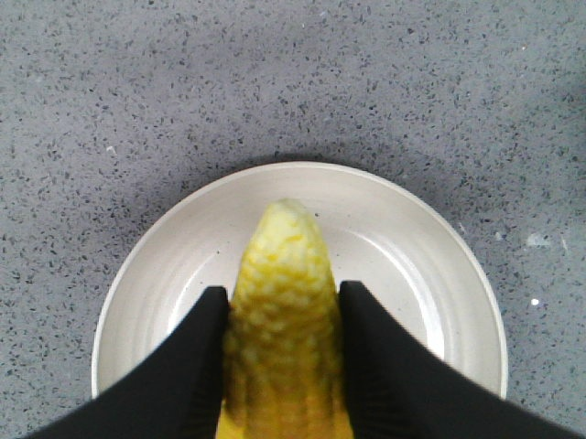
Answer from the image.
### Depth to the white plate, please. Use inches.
9.4 inches

